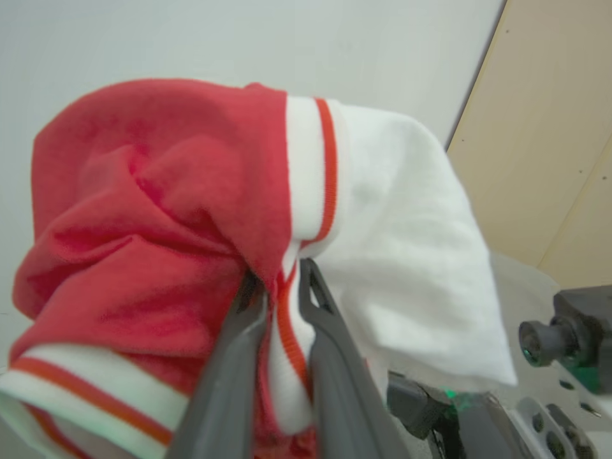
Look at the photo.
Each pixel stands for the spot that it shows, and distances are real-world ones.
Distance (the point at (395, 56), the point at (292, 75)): 47 cm
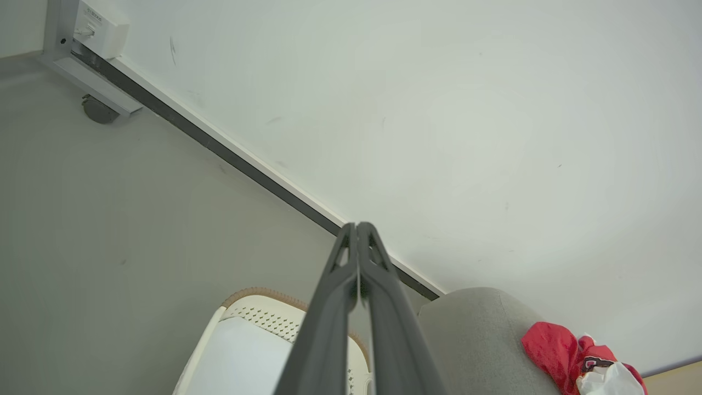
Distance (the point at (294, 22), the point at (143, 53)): 37 cm
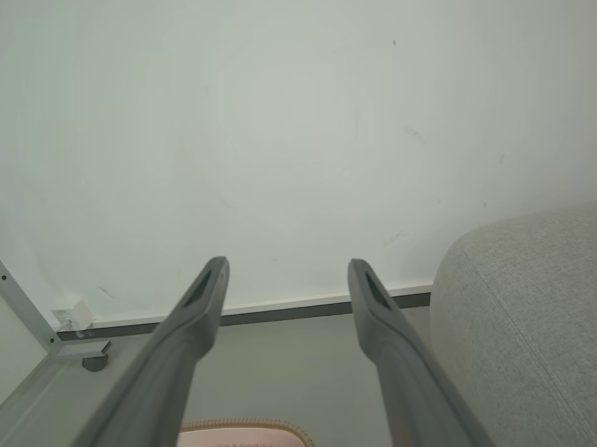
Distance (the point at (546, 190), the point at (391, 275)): 36 cm
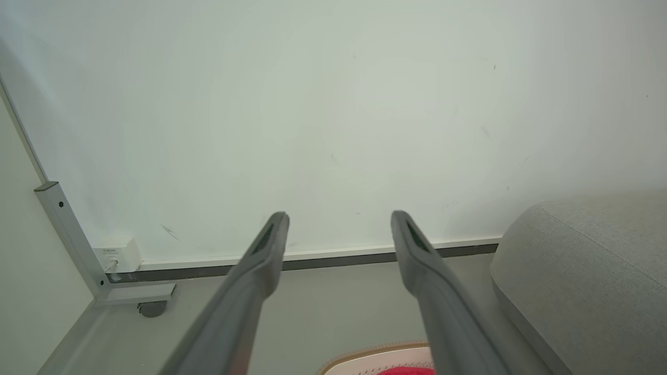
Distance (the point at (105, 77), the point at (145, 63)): 10 cm
